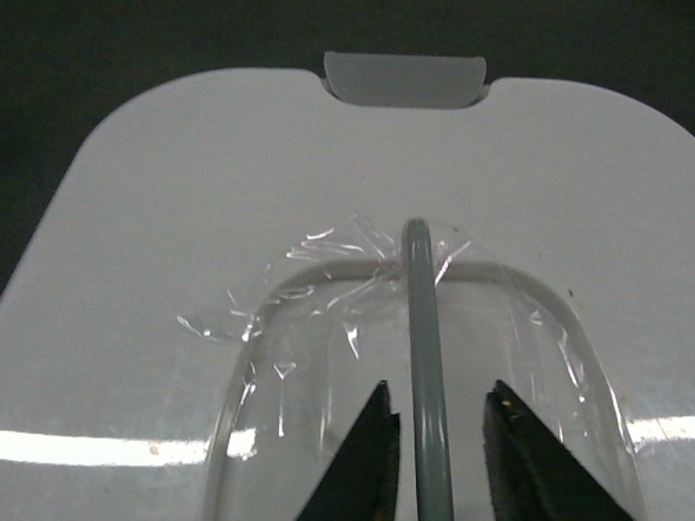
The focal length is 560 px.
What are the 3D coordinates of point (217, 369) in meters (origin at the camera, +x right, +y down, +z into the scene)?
(-0.032, 0.027, 0.140)

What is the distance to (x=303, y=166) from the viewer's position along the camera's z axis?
185mm

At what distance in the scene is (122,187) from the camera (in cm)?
18.1

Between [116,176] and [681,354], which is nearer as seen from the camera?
[681,354]

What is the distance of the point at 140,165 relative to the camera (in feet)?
0.61

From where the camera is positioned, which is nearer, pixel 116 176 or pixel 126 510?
pixel 126 510

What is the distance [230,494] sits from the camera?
0.401ft

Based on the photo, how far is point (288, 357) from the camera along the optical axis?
14.2 cm

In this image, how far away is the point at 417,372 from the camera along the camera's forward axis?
9.4cm

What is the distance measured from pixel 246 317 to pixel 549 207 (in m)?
0.10

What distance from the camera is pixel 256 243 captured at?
0.17 m

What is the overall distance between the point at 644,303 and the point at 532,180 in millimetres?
55

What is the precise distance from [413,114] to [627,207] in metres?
0.08

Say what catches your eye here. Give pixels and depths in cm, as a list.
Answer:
- thin grey handle (420, 295): 9.9 cm

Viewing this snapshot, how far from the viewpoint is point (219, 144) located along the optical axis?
193mm

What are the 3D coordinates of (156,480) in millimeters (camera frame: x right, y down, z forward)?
(-41, 48, 122)
